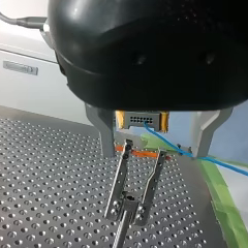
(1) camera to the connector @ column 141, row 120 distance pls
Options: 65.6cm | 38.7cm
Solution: 38.7cm
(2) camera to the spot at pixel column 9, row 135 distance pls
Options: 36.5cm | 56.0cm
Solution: 56.0cm
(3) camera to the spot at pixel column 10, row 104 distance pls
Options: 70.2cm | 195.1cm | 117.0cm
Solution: 117.0cm
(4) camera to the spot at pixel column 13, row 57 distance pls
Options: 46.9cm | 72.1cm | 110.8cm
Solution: 110.8cm
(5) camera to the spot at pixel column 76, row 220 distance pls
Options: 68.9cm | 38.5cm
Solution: 38.5cm
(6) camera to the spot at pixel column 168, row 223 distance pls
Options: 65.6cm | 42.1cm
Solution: 42.1cm
